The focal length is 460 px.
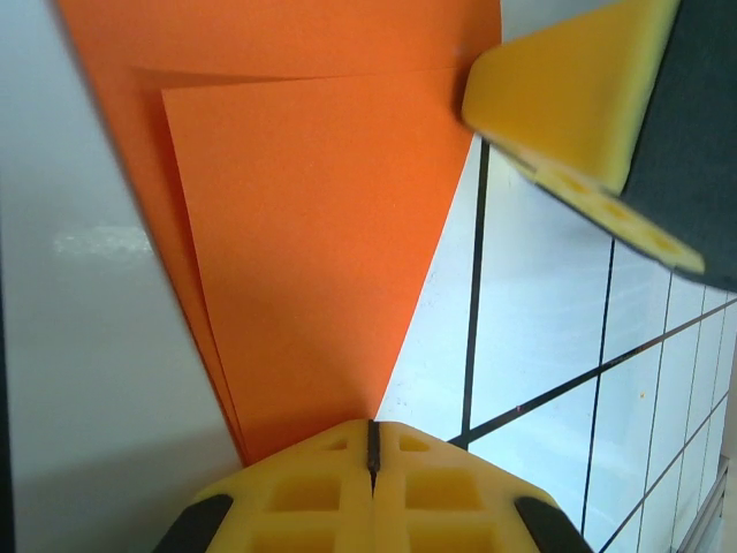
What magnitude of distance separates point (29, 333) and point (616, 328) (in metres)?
0.21

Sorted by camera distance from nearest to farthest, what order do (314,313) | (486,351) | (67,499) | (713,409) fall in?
(67,499) < (314,313) < (486,351) < (713,409)

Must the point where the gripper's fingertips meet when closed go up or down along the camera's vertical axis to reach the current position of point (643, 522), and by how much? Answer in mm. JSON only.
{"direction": "down", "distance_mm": 116}

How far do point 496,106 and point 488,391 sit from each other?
78 mm

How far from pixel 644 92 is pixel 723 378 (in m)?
0.48

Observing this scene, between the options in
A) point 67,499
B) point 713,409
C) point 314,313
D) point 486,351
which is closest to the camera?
point 67,499

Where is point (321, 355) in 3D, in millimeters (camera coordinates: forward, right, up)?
(87, -8, -14)

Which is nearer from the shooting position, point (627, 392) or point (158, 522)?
point (158, 522)

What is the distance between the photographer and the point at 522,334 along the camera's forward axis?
141 millimetres

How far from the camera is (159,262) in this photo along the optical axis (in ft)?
0.21

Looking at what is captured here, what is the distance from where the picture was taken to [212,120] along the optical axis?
67 millimetres

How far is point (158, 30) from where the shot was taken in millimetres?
61

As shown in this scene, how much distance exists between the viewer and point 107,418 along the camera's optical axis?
62 millimetres

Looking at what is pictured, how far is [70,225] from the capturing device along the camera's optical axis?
0.06m

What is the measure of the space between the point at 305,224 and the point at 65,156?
3.7cm

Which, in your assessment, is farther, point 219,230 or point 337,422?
point 337,422

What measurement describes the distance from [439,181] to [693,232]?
5.0cm

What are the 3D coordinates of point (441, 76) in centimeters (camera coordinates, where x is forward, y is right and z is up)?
(10.0, 1.7, 4.5)

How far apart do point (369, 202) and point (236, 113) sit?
31 mm

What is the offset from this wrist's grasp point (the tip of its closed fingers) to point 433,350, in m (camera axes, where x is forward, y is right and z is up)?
(0.018, 0.015, 0.017)

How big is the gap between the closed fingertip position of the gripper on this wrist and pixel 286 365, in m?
0.03

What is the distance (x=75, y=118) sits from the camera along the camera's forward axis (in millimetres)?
56

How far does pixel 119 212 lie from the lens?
0.06m

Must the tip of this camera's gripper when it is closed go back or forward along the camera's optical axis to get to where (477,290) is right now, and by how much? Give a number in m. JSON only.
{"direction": "forward", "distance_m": 0.027}

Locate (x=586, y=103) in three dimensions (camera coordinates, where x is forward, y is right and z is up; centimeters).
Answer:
(8.3, 4.0, 3.2)

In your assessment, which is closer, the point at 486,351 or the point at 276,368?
the point at 276,368

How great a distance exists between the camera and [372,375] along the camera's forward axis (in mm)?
97
